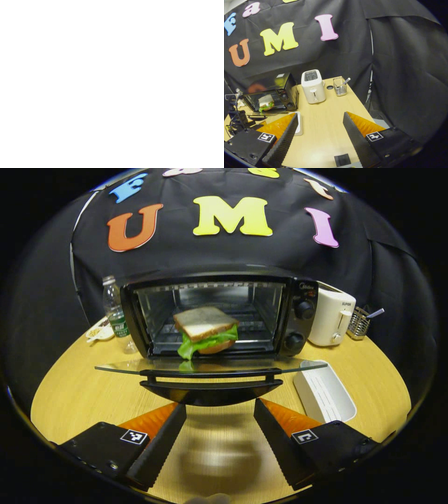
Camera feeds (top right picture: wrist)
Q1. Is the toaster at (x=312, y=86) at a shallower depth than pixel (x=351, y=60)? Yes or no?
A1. yes

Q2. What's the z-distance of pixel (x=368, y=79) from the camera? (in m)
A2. 1.058 m

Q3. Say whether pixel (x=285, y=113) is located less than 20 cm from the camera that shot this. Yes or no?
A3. no

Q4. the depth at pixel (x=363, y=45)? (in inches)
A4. 32.3 in

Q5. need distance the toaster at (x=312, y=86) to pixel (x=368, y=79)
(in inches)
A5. 30.9 in

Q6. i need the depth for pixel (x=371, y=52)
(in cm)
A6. 85.5 cm

